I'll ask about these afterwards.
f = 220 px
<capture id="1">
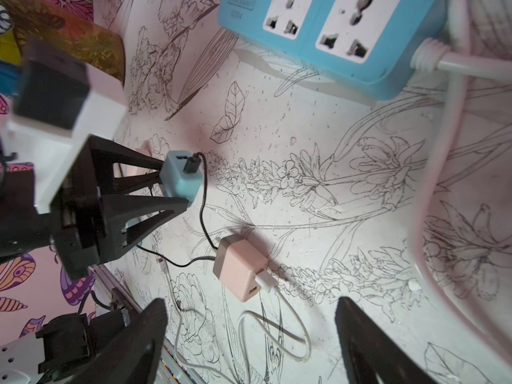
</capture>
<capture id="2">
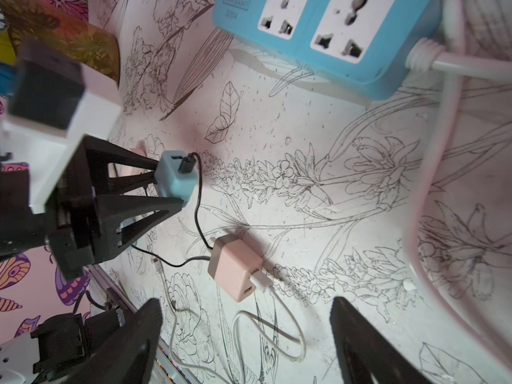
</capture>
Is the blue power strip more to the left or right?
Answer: right
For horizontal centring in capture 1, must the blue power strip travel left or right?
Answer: left
